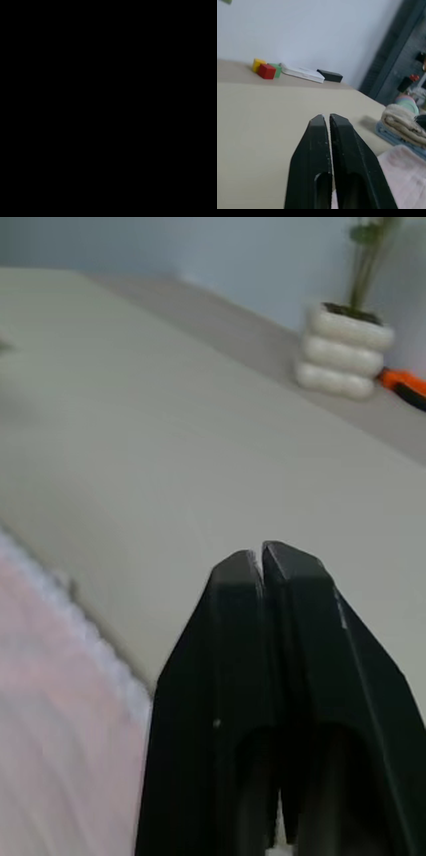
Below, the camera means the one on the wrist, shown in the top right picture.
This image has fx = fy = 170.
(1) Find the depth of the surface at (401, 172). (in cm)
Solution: 35.5 cm
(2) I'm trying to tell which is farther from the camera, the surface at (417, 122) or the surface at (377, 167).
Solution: the surface at (417, 122)
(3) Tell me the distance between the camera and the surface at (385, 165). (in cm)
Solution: 35.2 cm
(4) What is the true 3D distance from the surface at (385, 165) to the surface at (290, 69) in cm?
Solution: 51.6 cm
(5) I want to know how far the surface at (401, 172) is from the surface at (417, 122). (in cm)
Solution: 10.7 cm
